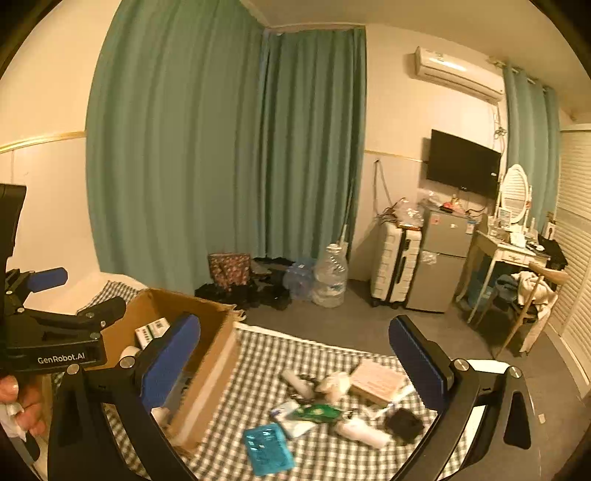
- pixel [369, 424] depth value: 0.31 meters
- 3D distance between pixel [431, 174] and the white bottle at [361, 431]: 1.79 meters
- camera distance the suitcase at [394, 266] minus the green packet at [317, 413]: 1.19 meters
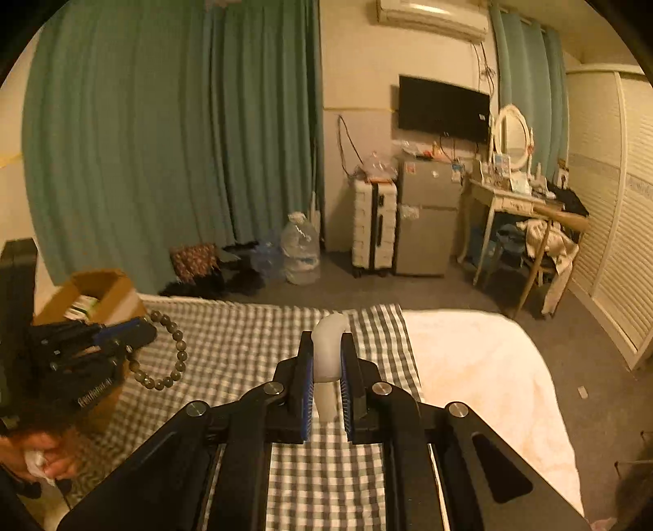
- pixel [432, 383] depth value: 0.33 meters
- 3D distance between pixel [433, 79] and pixel [432, 383]: 1.88 meters
